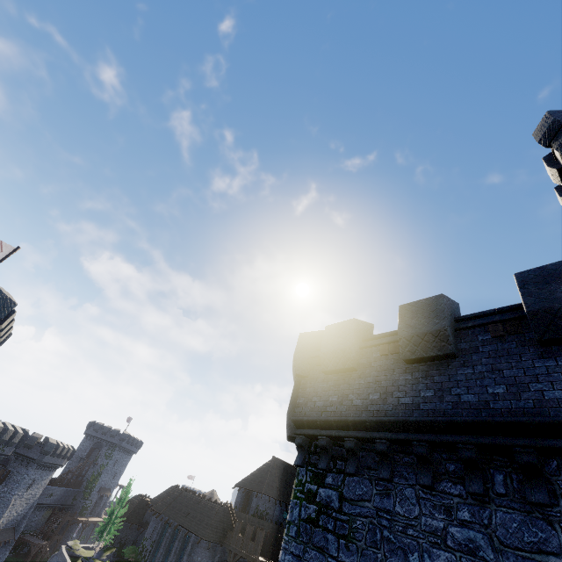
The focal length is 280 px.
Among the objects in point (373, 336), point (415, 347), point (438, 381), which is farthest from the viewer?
point (373, 336)

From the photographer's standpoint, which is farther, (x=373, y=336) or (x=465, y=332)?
(x=373, y=336)

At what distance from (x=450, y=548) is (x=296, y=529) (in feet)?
13.5

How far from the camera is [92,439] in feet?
236

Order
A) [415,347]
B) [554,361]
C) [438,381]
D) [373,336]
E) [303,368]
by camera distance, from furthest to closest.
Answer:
1. [303,368]
2. [373,336]
3. [415,347]
4. [438,381]
5. [554,361]

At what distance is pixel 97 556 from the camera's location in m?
39.1

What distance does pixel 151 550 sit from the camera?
36625mm

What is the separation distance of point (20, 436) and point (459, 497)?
53.3 m

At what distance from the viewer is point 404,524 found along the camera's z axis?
6.26 meters

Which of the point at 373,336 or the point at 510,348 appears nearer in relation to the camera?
the point at 510,348

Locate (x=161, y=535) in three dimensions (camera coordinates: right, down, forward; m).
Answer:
(-15.89, 33.70, 37.25)

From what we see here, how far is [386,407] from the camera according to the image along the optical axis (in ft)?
25.3

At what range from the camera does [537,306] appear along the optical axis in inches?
241

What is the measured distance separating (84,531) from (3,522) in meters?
29.3

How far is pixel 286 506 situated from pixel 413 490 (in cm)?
4634

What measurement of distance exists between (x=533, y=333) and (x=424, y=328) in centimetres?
224

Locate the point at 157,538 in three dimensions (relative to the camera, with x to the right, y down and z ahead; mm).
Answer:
(-16328, 34108, 37188)

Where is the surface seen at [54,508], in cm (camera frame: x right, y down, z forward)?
(-4632, 4668, 5756)

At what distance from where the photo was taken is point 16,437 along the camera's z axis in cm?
3734

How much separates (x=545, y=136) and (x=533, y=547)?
20016mm

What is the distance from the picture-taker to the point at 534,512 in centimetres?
505

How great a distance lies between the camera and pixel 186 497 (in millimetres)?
40344

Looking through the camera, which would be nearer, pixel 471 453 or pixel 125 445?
pixel 471 453
